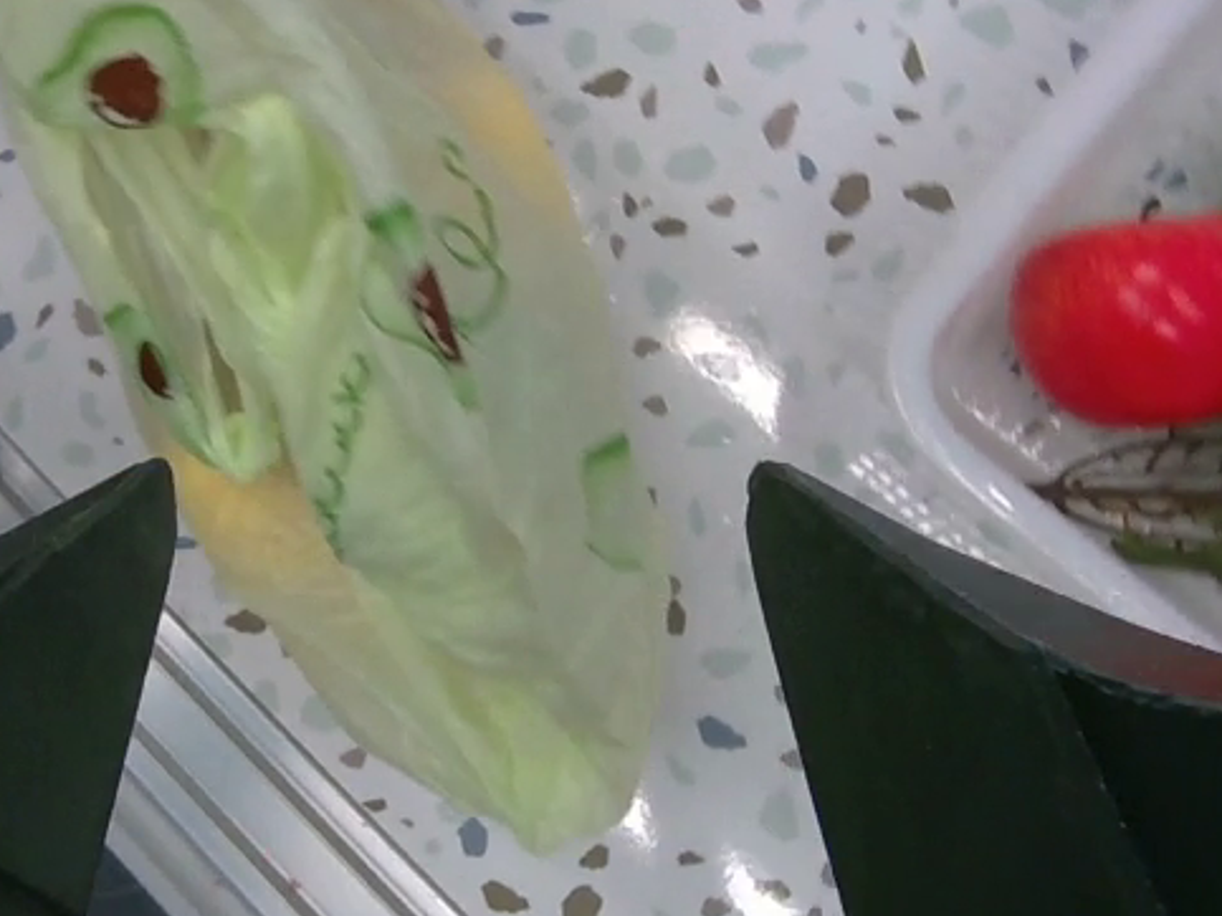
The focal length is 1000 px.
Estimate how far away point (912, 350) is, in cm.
29.4
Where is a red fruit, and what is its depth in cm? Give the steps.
Pixel: (1132, 315)
Edge pixels: (1134, 223), (1134, 423)
Size in pixels = 423 - 223 = 200 px
Real size: about 6.4 cm
Depth = focal length * real size / size in pixels = 1000 * 6.4 / 200 = 32.0 cm
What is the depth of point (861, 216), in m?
0.403
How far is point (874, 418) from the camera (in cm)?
39.4
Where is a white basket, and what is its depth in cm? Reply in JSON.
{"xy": [1152, 122], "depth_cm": 38.6}
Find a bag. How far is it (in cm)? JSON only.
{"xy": [309, 201], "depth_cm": 22.8}
